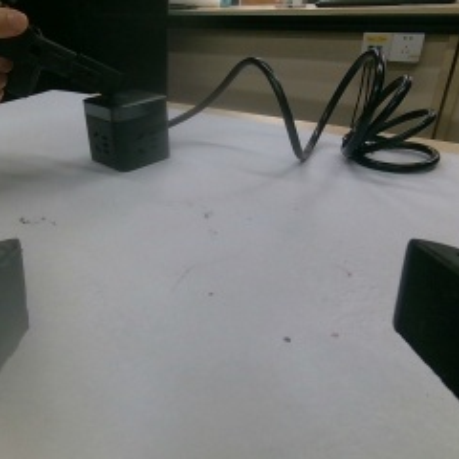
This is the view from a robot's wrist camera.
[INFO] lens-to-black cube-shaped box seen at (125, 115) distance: 34 cm
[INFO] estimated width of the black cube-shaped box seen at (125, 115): 7 cm
